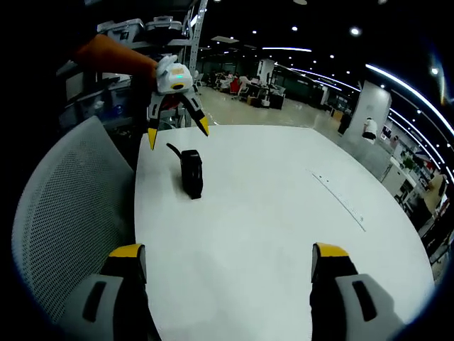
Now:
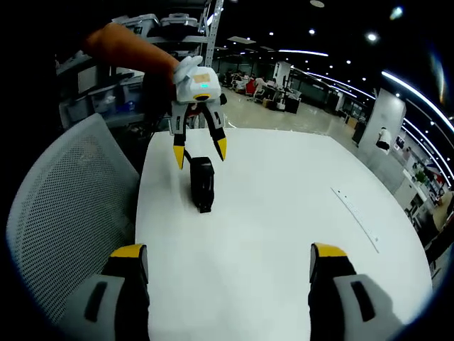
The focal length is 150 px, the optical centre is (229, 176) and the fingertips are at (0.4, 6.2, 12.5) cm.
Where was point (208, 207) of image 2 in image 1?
[199, 194]
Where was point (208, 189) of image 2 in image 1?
[197, 177]
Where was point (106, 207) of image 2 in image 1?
[105, 203]
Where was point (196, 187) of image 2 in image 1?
[187, 177]
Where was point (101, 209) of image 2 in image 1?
[101, 205]
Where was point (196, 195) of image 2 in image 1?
[187, 184]
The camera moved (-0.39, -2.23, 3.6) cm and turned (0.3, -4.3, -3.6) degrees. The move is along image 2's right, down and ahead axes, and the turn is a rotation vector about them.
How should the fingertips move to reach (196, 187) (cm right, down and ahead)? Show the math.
Same point in image 1: (187, 177)
Lens distortion: small
With the camera's turn undone = (187, 177) rotated by (-0.3, 4.3, 3.6) degrees = (199, 176)
Shift in y = 176 − 187 = -11 px
Pixels from centre = 176 − 176 = 0 px
Depth = (focal length × move down − pixels from centre × move ahead) ÷ shift = (150 × (-2.23) − 0 × 3.6) ÷ (-11) = (-334.5 − 0) ÷ (-11) = -334.5 ÷ (-11) = 30.4 cm
Right of the camera ≈ -6.6 cm
Down from the camera ≈ 2.4 cm
From the fingertips = (right, down, depth) − fingertips = (-6.6, 2.4, 30.4) − (0.4, 6.2, 12.5) = (-7.0, -3.8, 17.9) cm
Between the fingers? no
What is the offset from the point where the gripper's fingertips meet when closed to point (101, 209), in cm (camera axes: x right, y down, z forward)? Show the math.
Same point in image 1: (101, 205)
Lens distortion: noticeable, but triangulation still works here
With the camera's turn undone = (101, 205) rotated by (-0.3, 4.3, 3.6) degrees = (118, 197)
Shift in x = 118 − 101 = 17 px
Pixels from centre = 118 − 229 = -111 px
Depth = (focal length × move right − pixels from centre × move ahead) ÷ shift = (150 × (-0.39) − (-111) × 3.6) ÷ 17 = (-58.5 − (-399.6)) ÷ 17 = 341.1 ÷ 17 = 20.1 cm
Right of the camera ≈ -23.8 cm
Down from the camera ≈ 6.1 cm
From the fingertips = (right, down, depth) − fingertips = (-23.8, 6.1, 20.1) − (0.4, 6.2, 12.5) = (-24.2, -0.1, 7.6) cm
Between the fingers? no
